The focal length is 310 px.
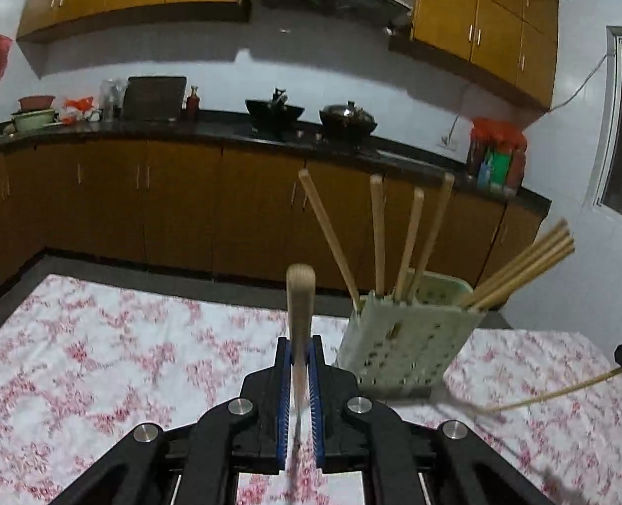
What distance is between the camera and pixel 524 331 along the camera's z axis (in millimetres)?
535

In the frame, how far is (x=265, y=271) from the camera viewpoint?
1584mm

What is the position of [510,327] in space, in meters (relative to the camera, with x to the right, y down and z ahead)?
(1.372, 0.492, 1.744)

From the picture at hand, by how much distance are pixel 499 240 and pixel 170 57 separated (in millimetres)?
2324

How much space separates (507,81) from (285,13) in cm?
141.9

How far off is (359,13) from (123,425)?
77.52 inches

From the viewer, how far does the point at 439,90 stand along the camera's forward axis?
1746 mm

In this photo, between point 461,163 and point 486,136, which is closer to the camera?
point 486,136

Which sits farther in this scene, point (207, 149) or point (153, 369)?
point (207, 149)

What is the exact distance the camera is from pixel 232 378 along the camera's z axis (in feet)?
1.031

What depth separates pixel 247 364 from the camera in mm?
339

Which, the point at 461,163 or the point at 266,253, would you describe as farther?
the point at 461,163

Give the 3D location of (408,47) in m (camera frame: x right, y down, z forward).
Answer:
(0.589, -1.232, 1.473)

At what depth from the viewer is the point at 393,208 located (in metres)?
1.483

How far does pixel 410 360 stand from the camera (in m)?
0.302

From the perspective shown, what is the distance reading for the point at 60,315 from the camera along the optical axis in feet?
1.024

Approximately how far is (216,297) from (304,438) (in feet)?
4.259
